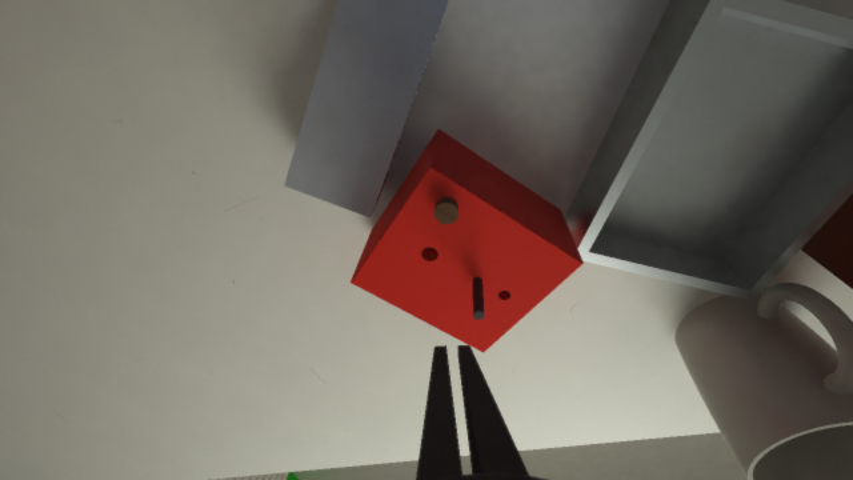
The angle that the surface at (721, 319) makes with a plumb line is 4°.
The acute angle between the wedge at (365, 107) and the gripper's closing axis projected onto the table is 68°.
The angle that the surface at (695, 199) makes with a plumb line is 90°.
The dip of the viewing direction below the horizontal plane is 57°.
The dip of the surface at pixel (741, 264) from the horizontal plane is 90°.
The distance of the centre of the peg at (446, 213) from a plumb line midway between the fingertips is 4.2 centimetres.
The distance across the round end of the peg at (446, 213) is 1.1 centimetres.
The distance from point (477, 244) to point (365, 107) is 8.8 centimetres.
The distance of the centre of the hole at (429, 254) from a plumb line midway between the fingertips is 2.0 centimetres.
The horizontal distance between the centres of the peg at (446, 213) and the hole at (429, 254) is 2.8 centimetres.
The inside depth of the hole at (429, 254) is 1.0 centimetres.
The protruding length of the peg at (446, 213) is 0.6 centimetres.
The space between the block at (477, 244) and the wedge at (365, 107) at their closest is 0.8 centimetres.
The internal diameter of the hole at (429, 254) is 0.8 centimetres.
